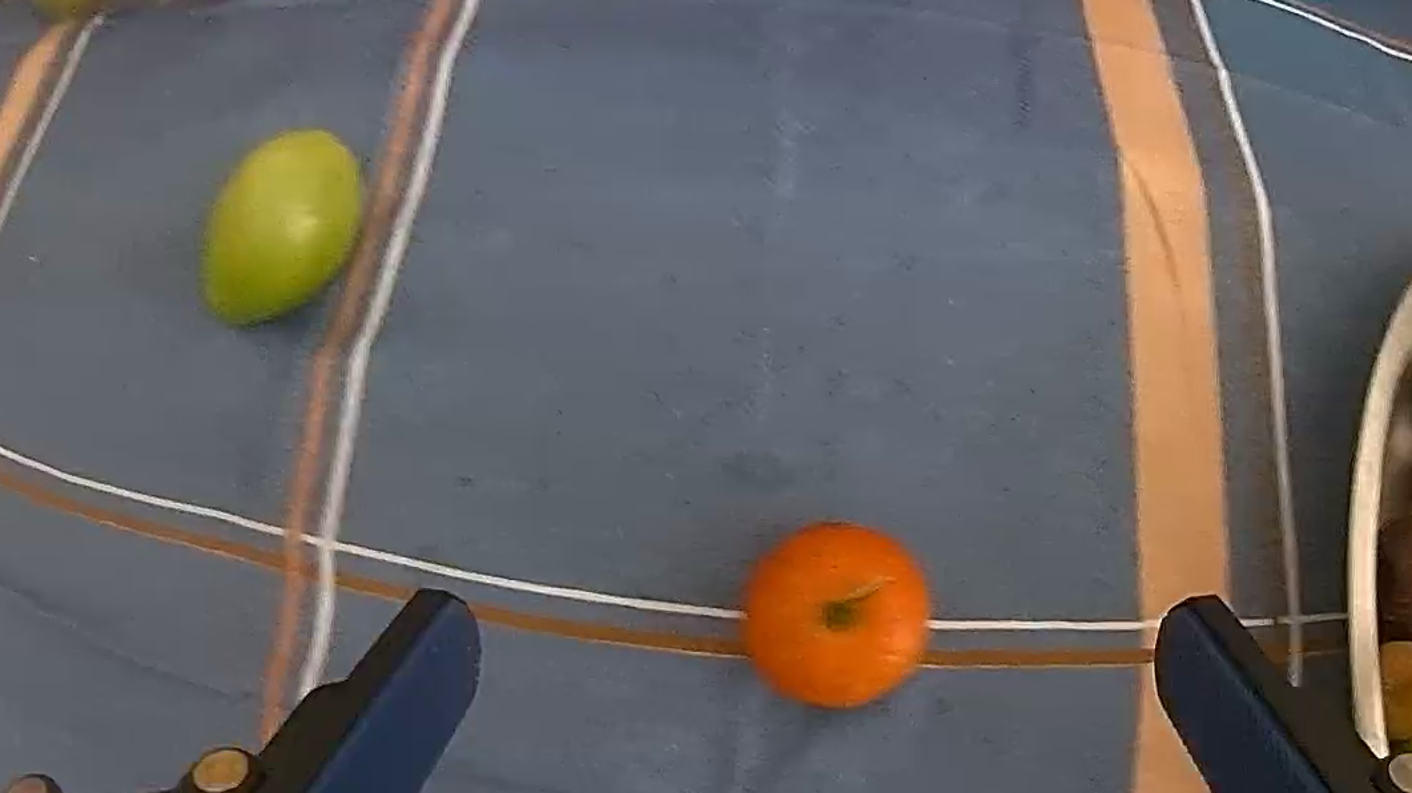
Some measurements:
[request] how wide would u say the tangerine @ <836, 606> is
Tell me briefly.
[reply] The real-world width of the tangerine @ <836, 606> is close to 0.034 meters.
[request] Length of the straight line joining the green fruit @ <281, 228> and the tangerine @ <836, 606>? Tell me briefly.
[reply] Measured in 3D, the distance from the green fruit @ <281, 228> to the tangerine @ <836, 606> is 0.149 meters.
